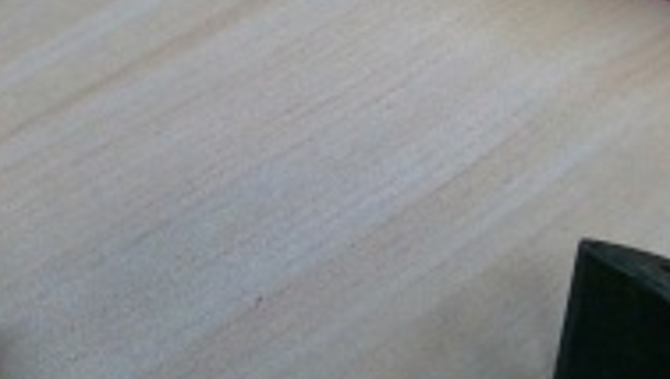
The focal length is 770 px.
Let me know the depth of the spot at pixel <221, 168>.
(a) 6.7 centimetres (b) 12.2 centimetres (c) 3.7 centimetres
b
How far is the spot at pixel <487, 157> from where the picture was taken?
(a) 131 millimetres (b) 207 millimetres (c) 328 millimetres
a
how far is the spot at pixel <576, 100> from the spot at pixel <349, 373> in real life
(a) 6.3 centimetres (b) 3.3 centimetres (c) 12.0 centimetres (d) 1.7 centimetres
a
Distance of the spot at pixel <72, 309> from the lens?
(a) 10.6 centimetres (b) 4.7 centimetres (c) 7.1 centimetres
a
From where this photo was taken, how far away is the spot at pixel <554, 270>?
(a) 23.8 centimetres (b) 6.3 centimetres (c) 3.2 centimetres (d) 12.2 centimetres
d
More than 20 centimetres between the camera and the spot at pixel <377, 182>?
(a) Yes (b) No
b
